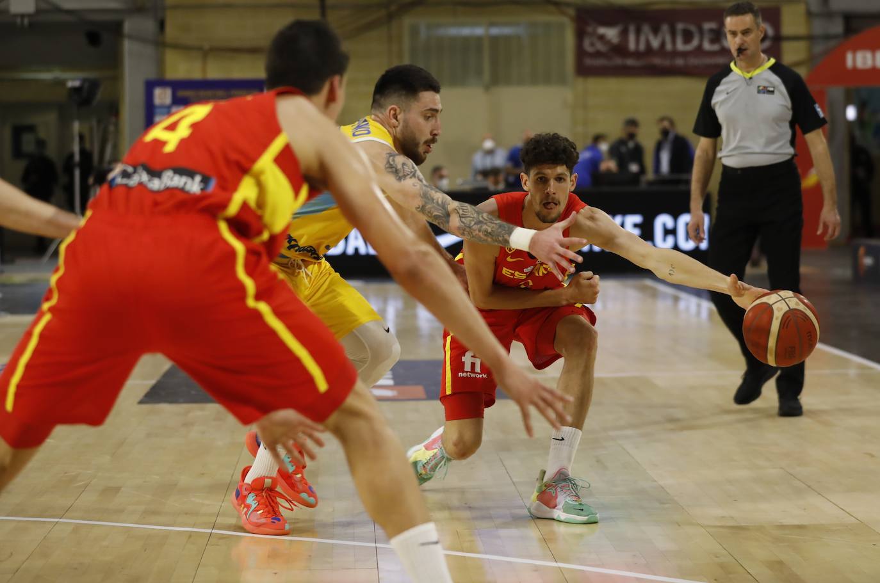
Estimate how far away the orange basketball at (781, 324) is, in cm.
393.6
